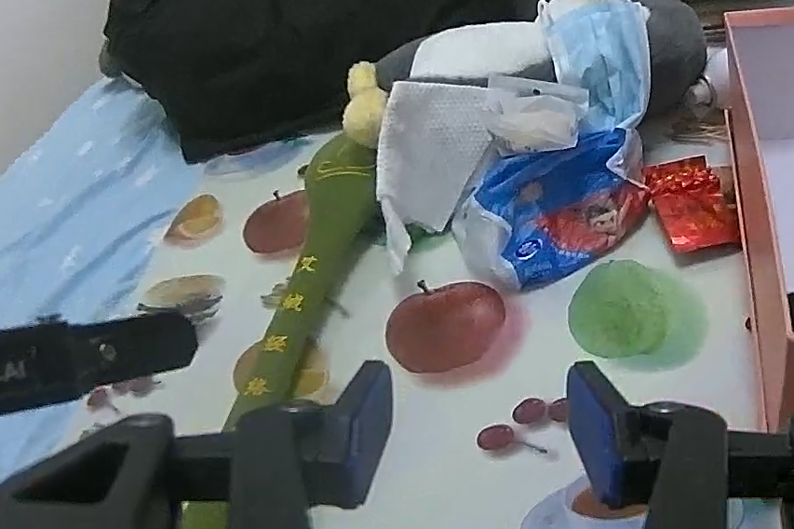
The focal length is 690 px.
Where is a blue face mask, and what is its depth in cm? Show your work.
Position in the image: (607, 61)
Endpoints: (554, 72), (649, 43)
Size in the image = sqrt((649 - 554)^2 + (72 - 43)^2) = 99 px
Physical size ≈ 8.1 cm
Distance = focal length * physical size / size in the image = 690 * 8.1 / 99 = 56.5 cm
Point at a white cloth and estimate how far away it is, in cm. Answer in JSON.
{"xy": [425, 144], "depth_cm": 52.8}
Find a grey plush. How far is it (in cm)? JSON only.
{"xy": [663, 33], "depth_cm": 55.5}
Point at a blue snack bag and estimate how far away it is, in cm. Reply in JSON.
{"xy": [551, 214], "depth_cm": 51.0}
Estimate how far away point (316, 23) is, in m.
0.708
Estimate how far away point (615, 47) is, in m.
0.536
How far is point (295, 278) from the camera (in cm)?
49.3
